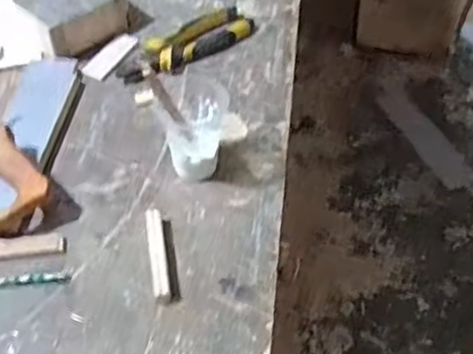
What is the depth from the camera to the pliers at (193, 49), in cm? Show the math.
Edge pixels: (118, 78), (250, 18)
Physical span across the view ≈ 17.8 cm
Span in pixels = √((250 − 118)² + (78 − 18)²) = 145 px
Focal length ≈ 610 px
Depth = focal length × physical span / span in pixels = 610 × 17.8 / 145 = 74.9 cm
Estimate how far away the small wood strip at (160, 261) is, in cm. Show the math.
Edge pixels: (152, 208), (163, 302)
Physical span across the view ≈ 9.1 cm
Span in pixels = √((163 − 152)² + (302 − 208)²) = 95 px
Depth = focal length × physical span / span in pixels = 610 × 9.1 / 95 = 58.4 cm
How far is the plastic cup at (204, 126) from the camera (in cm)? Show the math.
Edge pixels: (206, 75), (186, 180)
Physical span across the view ≈ 11.1 cm
Span in pixels = √((206 − 186)² + (180 − 75)²) = 107 px
Depth = focal length × physical span / span in pixels = 610 × 11.1 / 107 = 63.3 cm
